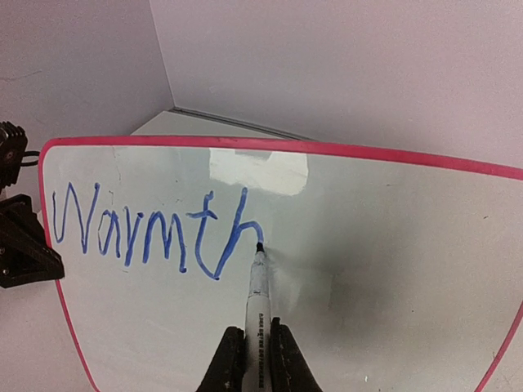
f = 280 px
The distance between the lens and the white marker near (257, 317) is 9.6 centimetres.
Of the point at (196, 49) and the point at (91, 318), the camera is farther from the point at (196, 49).
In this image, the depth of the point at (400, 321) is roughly 13.1 centimetres.
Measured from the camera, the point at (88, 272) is 18.0 centimetres away.
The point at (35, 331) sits 30.8 centimetres from the camera.
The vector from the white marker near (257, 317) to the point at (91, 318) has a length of 17.8 centimetres.
